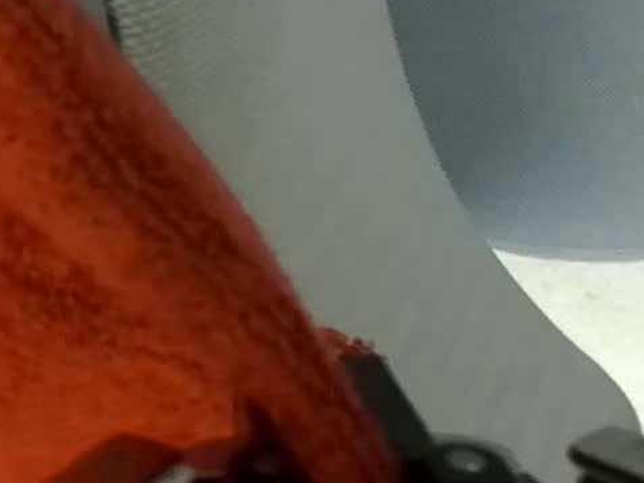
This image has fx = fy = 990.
Q1. Depth-wise, which is further back, the point at 639,370 or the point at 636,162?
A1. The point at 639,370 is the more distant one.

Q2. In this image, which is closer: the point at 132,31 or the point at 510,198?
A2. The point at 132,31 is the nearer one.

Q3. How far off is the point at 210,15 from whoever took this picture in mm?
A3. Around 236 mm.

Q4. I'd like the distance from the camera to the point at 538,193. In mm, please.
A4. About 649 mm from the camera.

Q5. how far the point at 510,198 from the point at 636,162
In mm, please.
A5. Close to 75 mm.

Q6. Say whether the point at 615,372 is located less than 1700 mm from the camera that shot this. True or false?
A6. True.

Q7. What is the direct line distance between the point at 615,372 and the point at 639,370 in mm?
A7. 29 mm

Q8. Between the point at 132,31 and the point at 210,15, what's the distance in mm?
A8. About 37 mm apart.

